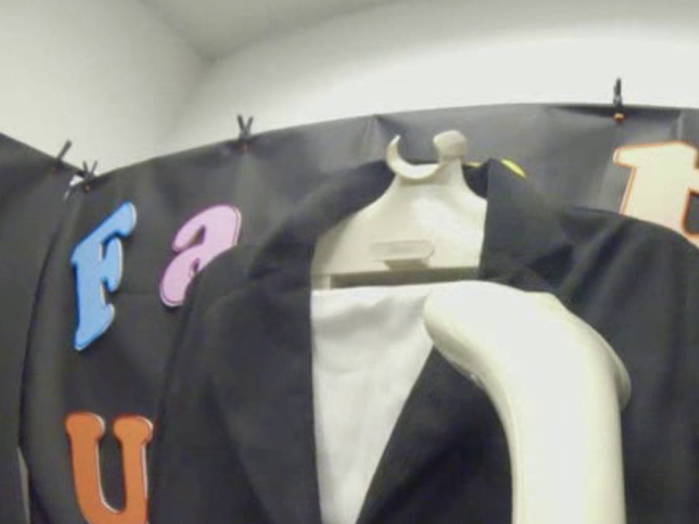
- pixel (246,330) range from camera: 34.2cm
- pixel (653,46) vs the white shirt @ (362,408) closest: the white shirt @ (362,408)
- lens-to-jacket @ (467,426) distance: 25.4cm
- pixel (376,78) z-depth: 119.8cm
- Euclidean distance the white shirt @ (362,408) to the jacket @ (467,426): 6.8cm
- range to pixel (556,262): 29.3cm
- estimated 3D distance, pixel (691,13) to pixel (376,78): 83.0cm
